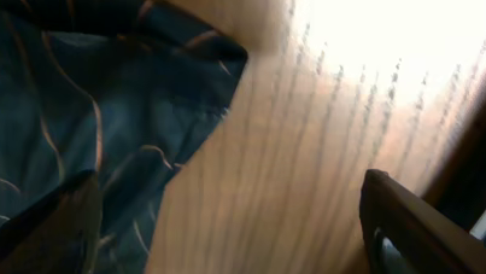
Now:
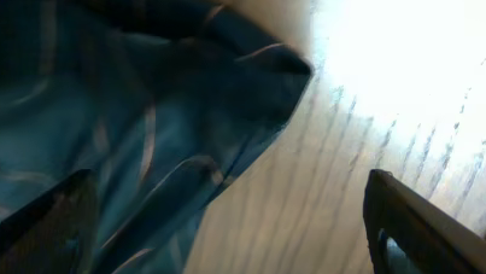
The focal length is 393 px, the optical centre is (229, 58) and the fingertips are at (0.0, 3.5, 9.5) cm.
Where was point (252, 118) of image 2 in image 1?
[193, 106]
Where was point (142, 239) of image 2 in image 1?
[105, 228]
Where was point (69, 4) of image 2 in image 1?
out of view
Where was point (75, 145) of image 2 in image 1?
[26, 147]
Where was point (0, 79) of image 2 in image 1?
out of view
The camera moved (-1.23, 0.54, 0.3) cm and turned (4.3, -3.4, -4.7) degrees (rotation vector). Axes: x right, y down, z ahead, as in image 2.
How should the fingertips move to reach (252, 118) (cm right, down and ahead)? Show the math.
Match in image 1: (193, 106)
Lens distortion: small
With the camera's turn undone = (193, 106) rotated by (-4.3, 3.4, 4.7) degrees = (211, 134)
Disparity in x = 211 - 252 = -41 px
Pixels from centre = 211 - 229 = -18 px
Depth = (focal length * move right - pixels from centre * move ahead) / disparity = (393 * (-1.23) - (-18) * 0.3) / (-41) = (-483.39 - (-5.4)) / (-41) = -477.99 / (-41) = 11.7 cm
Right of the camera = (x - centre x) * depth / focal length = (252 - 229) * 11.7 / 393 = 0.7 cm
Down from the camera = (y - centre y) * depth / focal length = (118 - 58) * 11.7 / 393 = 1.8 cm
Offset = (right, down, depth) - fingertips = (0.7, 1.8, 11.7) - (0.0, 3.5, 9.5) = (0.7, -1.7, 2.2) cm
Would closing now pinch that exact spot? no
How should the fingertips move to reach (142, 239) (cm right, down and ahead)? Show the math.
Match in image 1: (105, 228)
Lens distortion: small
With the camera's turn undone = (105, 228) rotated by (-4.3, 3.4, 4.7) degrees = (111, 251)
Disparity in x = 111 - 142 = -31 px
Pixels from centre = 111 - 229 = -118 px
Depth = (focal length * move right - pixels from centre * move ahead) / disparity = (393 * (-1.23) - (-118) * 0.3) / (-31) = (-483.39 - (-35.4)) / (-31) = -447.99 / (-31) = 14.5 cm
Right of the camera = (x - centre x) * depth / focal length = (142 - 229) * 14.5 / 393 = -3.2 cm
Down from the camera = (y - centre y) * depth / focal length = (239 - 58) * 14.5 / 393 = 6.7 cm
Offset = (right, down, depth) - fingertips = (-3.2, 6.7, 14.5) - (0.0, 3.5, 9.5) = (-3.2, 3.2, 5.0) cm
Would closing now pinch that exact spot? no
